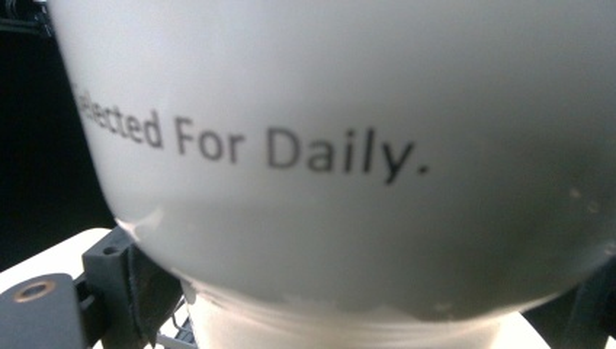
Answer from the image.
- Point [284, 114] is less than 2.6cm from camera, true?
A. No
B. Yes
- A
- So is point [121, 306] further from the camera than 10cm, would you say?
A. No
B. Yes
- A
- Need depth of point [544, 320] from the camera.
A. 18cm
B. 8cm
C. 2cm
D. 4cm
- B
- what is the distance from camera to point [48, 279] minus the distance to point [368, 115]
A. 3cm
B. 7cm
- A
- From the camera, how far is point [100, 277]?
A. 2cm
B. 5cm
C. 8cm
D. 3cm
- C
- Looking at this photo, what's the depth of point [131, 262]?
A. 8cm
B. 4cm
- A
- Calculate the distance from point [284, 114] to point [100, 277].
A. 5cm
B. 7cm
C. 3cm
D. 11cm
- B
